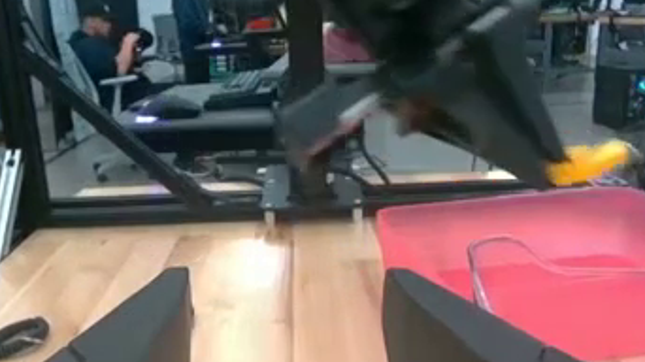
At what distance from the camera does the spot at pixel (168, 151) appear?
I'd say 109.8 cm.

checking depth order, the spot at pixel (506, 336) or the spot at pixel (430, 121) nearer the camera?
It's the spot at pixel (506, 336).

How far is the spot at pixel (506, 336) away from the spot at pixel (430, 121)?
approx 24.5 cm

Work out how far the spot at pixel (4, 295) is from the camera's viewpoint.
I'd say 57.3 cm.

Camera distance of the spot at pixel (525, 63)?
Roughly 30.2 cm.

